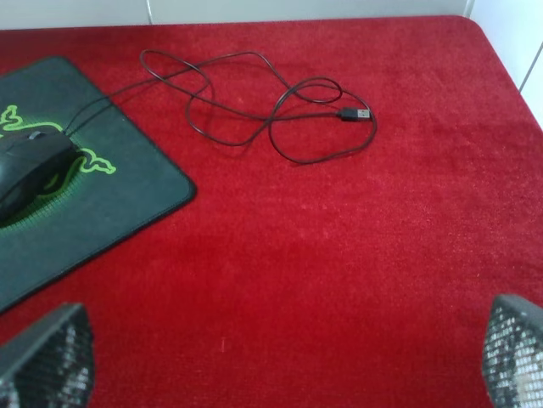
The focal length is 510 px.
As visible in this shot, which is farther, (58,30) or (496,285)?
(58,30)

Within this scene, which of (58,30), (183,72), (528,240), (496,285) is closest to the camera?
(496,285)

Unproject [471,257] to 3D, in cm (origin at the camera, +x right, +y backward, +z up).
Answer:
(16.8, -43.0, -4.1)

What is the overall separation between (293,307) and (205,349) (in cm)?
7.4

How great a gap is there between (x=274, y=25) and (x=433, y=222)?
33.5 cm

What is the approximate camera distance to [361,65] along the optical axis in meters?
0.592

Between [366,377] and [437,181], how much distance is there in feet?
0.679

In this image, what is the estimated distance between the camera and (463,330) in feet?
1.272

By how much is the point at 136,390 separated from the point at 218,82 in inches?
13.41

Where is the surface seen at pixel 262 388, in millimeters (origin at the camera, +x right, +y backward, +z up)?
(-5, -357, -125)

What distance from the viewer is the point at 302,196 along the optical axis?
0.466m

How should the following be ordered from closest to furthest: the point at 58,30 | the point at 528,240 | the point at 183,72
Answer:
the point at 528,240 < the point at 183,72 < the point at 58,30

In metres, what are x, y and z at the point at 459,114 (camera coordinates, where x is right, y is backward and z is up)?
(0.199, -0.542, 0.098)

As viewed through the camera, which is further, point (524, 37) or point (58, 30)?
point (58, 30)

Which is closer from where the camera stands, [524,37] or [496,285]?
[496,285]

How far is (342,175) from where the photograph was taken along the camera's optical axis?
0.484 metres

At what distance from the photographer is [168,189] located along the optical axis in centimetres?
46.5

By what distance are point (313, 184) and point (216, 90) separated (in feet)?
0.550

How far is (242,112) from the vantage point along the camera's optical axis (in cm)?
53.7

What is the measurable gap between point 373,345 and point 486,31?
17.71 inches

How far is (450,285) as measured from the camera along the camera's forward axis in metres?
0.412

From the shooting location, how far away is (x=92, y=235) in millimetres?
433

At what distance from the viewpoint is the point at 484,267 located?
42.4cm
